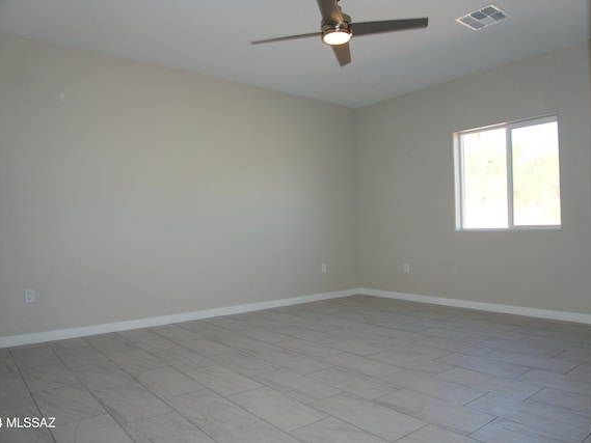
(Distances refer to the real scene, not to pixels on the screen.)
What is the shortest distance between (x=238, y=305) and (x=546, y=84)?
4.17 metres

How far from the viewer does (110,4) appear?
10.6ft

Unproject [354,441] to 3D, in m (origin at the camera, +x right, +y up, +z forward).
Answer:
(0.26, -0.98, 1.83)

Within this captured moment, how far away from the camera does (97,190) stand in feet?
13.2

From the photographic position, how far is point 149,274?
169 inches

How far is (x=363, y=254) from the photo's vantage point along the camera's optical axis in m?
6.24

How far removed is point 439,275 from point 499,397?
3.06m

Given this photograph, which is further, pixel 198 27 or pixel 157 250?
pixel 157 250

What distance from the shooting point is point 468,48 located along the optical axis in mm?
4161

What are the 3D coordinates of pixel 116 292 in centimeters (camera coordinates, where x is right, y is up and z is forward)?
(-177, -70, 409)

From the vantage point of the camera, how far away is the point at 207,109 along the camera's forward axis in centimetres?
479

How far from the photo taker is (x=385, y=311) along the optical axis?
484 cm

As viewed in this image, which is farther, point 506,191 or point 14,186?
point 506,191

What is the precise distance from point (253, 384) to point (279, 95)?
3941 millimetres

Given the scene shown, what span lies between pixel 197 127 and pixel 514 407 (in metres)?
3.98

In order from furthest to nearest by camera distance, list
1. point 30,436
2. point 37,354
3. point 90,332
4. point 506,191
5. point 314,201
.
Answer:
point 314,201, point 506,191, point 90,332, point 37,354, point 30,436

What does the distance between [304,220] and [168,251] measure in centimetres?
196

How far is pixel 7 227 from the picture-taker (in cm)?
357

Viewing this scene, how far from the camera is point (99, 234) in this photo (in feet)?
13.2

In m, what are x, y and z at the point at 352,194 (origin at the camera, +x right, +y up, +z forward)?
(0.88, 0.41, 6.30)

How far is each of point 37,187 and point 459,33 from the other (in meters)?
4.12

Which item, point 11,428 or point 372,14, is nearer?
point 11,428

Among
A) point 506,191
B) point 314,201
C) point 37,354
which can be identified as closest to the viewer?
point 37,354
